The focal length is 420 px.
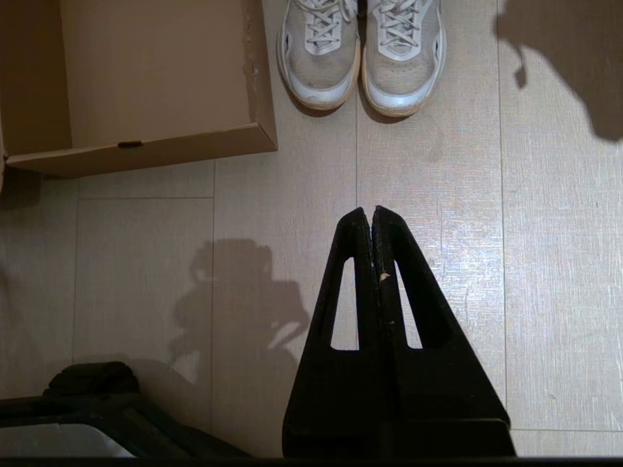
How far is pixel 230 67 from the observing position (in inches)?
24.40

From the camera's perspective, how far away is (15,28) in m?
0.55

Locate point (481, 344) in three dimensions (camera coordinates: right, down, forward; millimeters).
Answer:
(238, 156, 570)

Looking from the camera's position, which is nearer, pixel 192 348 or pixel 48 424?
pixel 48 424

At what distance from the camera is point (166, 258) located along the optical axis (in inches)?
24.39

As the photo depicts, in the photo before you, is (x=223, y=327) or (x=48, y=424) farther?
(x=223, y=327)

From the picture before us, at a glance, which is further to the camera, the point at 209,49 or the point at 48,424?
the point at 209,49

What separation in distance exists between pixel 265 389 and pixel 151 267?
24.1 centimetres

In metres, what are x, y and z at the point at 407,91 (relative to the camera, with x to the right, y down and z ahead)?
(0.125, -0.185, 0.541)

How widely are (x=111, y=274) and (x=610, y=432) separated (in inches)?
29.19

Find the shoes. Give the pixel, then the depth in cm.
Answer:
(398, 65), 53.8 cm

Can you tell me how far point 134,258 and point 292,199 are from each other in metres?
0.25

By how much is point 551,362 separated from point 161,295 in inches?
22.05

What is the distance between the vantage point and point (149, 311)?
619 millimetres

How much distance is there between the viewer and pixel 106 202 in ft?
2.08

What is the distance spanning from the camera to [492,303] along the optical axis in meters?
0.57

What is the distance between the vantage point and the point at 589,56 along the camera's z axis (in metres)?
0.57

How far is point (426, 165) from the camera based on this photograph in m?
0.59
